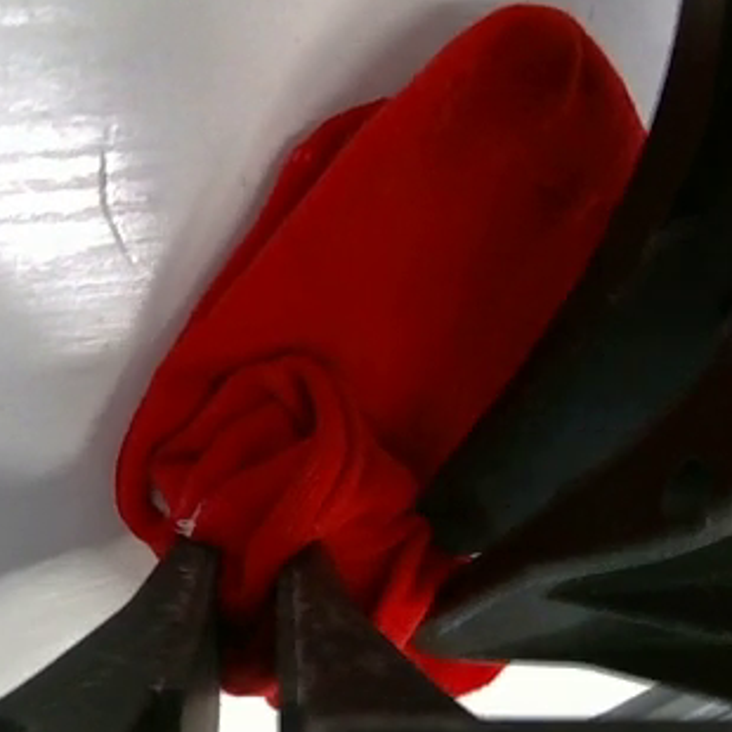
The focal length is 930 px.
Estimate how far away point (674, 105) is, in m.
0.113
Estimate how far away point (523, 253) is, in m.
0.157
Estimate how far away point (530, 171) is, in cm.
15.1
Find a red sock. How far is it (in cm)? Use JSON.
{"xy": [428, 230], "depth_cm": 14.7}
